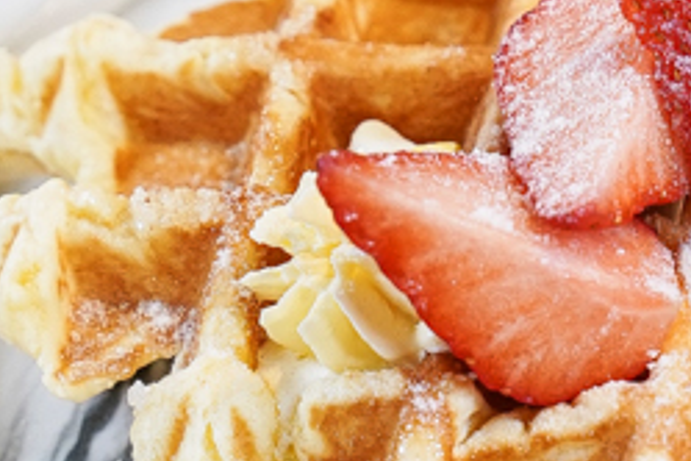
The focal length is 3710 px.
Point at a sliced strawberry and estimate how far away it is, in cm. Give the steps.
Pixel: (506, 270)
Edge pixels: (314, 165), (653, 354)
Size in pixels = √((653 − 314)² + (354 − 165)²) = 388 px
Real size ≈ 3.8 cm
Depth = focal length × real size ÷ size in pixels = 3710 × 3.8 ÷ 388 = 36.3 cm
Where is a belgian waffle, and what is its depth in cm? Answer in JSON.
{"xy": [686, 451], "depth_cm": 35.8}
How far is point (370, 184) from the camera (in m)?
0.357
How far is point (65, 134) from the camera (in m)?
0.389
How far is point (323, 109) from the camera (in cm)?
39.2
